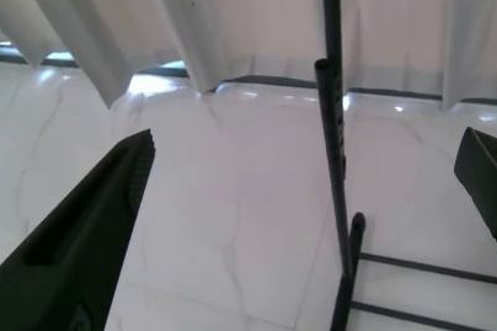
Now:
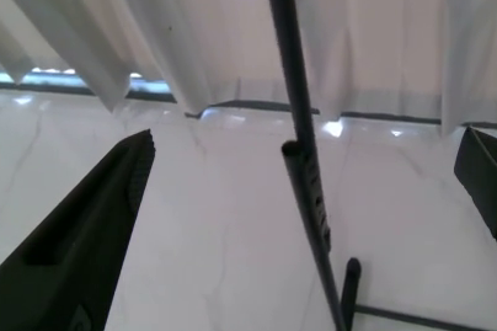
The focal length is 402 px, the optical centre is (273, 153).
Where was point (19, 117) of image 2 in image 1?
[39, 92]
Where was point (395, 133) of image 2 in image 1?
[398, 108]
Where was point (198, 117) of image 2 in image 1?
[213, 91]
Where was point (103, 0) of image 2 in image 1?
out of view
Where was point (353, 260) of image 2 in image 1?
[359, 214]
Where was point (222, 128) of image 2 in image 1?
[236, 101]
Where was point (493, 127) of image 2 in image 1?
[490, 102]
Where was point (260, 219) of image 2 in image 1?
[272, 181]
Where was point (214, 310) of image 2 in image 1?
[230, 259]
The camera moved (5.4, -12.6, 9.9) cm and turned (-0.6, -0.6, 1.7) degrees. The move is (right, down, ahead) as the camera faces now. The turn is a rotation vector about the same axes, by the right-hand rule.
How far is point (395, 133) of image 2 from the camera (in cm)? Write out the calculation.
Match in image 1: (398, 108)
Lens distortion: small
With the camera's turn undone = (398, 108) rotated by (0.6, 0.6, -1.7) degrees = (401, 100)
Disparity in y = 100 - 133 = -33 px
Pixels from centre = 100 - 153 = -53 px
Depth = (focal length * move down - pixels from centre * move ahead) / disparity = (402 * (-12.6) - (-53) * 9.9) / (-33) = (-5065.2 - (-524.7)) / (-33) = -4540.5 / (-33) = 137.6 cm
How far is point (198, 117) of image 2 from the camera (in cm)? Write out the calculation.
Match in image 1: (213, 91)
Lens distortion: small
With the camera's turn undone = (213, 91) rotated by (0.6, 0.6, -1.7) degrees = (215, 89)
Disparity in y = 89 - 117 = -28 px
Pixels from centre = 89 - 153 = -64 px
Depth = (focal length * move down - pixels from centre * move ahead) / disparity = (402 * (-12.6) - (-64) * 9.9) / (-28) = (-5065.2 - (-633.6)) / (-28) = -4431.6 / (-28) = 158.3 cm
